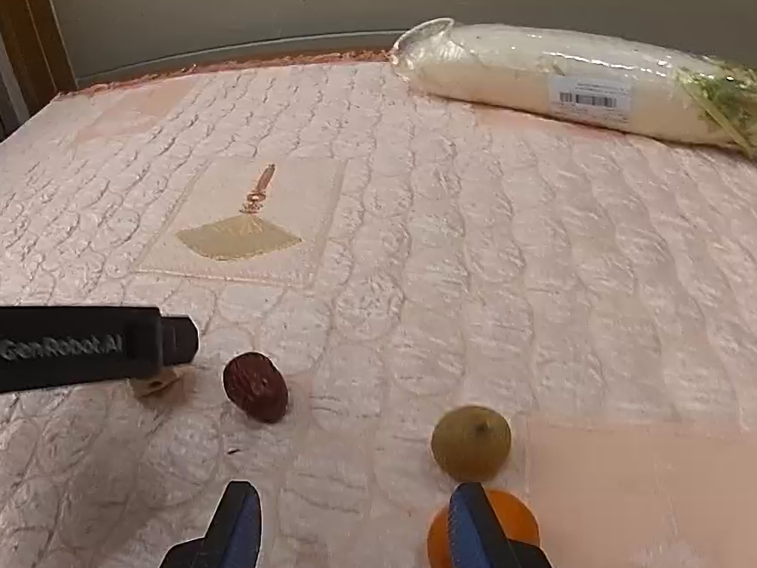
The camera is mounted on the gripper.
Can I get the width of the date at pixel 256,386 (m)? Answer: About 0.021 m, judging by the image.
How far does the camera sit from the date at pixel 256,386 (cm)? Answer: Maybe 19.3 cm.
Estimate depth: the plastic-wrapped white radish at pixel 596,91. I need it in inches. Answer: 12.1 in from the camera.
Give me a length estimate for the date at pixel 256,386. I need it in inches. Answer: My estimate is 1.2 in.
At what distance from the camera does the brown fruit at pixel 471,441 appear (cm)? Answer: Approximately 16.1 cm.
